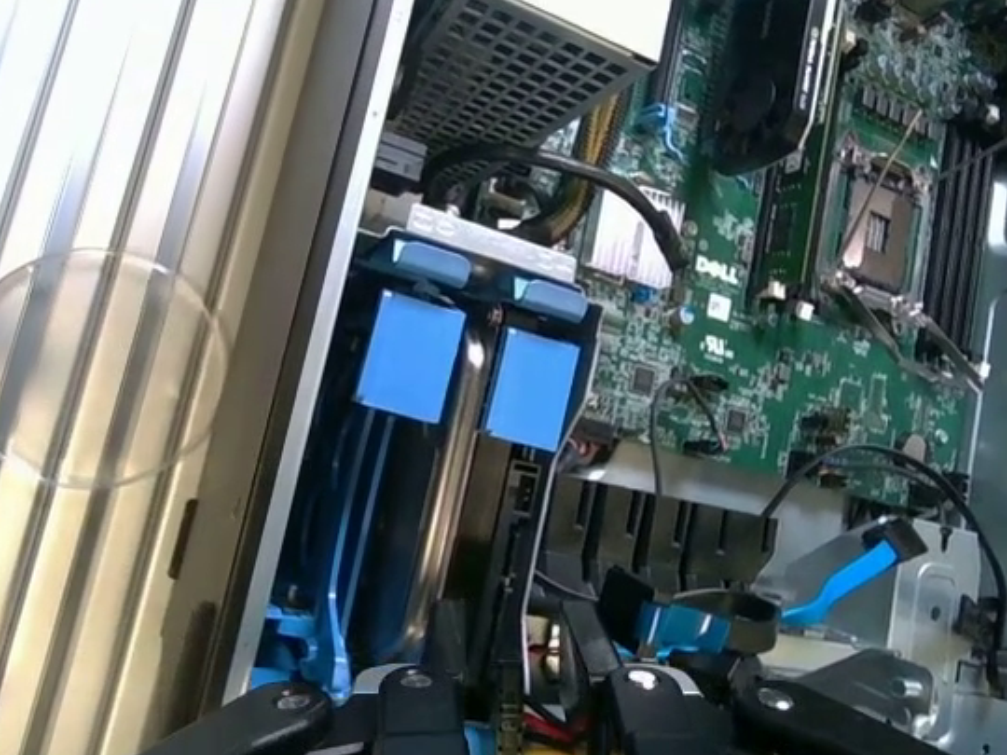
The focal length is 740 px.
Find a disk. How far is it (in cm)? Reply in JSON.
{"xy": [92, 370], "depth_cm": 28.6}
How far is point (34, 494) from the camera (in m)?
0.278
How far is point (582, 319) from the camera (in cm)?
18.1
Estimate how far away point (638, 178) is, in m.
0.351
